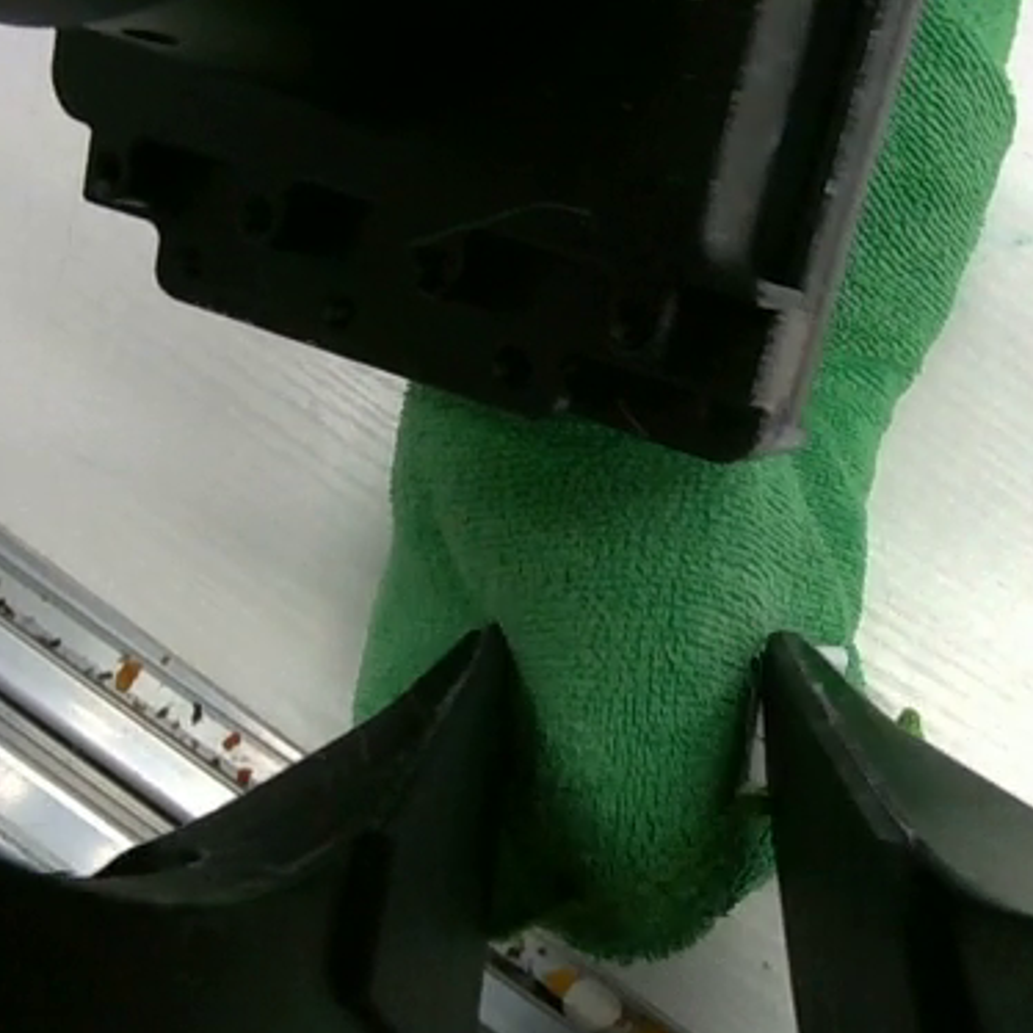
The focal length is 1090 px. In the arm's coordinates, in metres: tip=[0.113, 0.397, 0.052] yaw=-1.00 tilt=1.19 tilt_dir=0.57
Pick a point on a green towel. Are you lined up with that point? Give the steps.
Green towel: pixel (639, 570)
Going straight down, the gripper lands at: (636, 664)
Error right in the image ≈ 0.001 m
Error up in the image ≈ 0.007 m
Image right, in the arm's axes = (cos(yaw), sin(yaw)) = (cos(-1.00), sin(-1.00)) = (0.540, -0.841)
Image up, in the arm's axes = (-sin(yaw), cos(yaw)) = (0.841, 0.540)
Move = error right * image right + error up * image up = 0.001 * (0.540, -0.841) + 0.007 * (0.841, 0.540) = (0.006, 0.003) m
Target = tip + move = (0.113, 0.397) + (0.006, 0.003) = (0.119, 0.400) m
Length of the move = sqrt(0.006^2 + 0.003^2) = 0.007 m
Lined up (within 0.02 m)? 0.007 < 0.02, so yes
